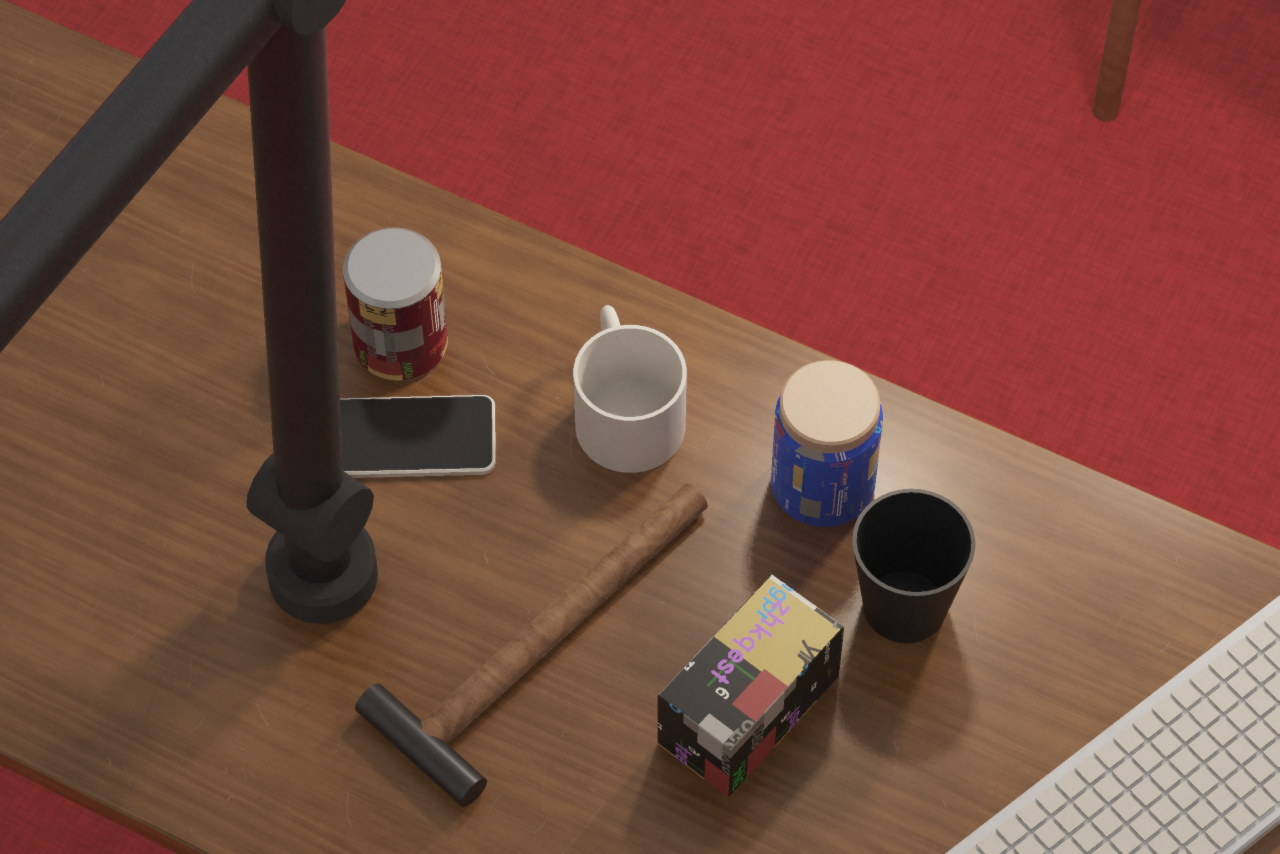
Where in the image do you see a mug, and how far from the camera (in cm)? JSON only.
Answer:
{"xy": [629, 396], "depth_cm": 253.7}

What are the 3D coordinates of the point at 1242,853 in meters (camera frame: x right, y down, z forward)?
(0.429, 0.304, 2.338)

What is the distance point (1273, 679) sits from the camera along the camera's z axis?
7.852ft

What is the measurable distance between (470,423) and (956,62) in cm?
114.8

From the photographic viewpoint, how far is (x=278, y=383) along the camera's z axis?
7.263 ft

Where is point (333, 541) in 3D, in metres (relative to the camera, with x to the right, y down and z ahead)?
(-0.219, 0.082, 2.345)

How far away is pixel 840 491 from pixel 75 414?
1.957ft

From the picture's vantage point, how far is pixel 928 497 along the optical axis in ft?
7.821

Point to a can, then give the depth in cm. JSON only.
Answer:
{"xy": [396, 303], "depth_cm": 245.7}

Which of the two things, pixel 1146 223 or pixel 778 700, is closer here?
pixel 778 700

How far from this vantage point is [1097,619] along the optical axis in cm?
243.9

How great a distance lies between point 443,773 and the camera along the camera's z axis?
2.348m

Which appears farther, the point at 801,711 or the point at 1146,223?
the point at 1146,223

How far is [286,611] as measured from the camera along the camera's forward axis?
2436 mm

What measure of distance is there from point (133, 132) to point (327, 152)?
204mm

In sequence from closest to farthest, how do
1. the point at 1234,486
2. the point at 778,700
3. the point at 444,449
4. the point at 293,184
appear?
1. the point at 293,184
2. the point at 778,700
3. the point at 444,449
4. the point at 1234,486

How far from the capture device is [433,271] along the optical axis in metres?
2.470

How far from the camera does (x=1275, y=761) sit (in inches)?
92.88

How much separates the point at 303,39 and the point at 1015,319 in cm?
151.2
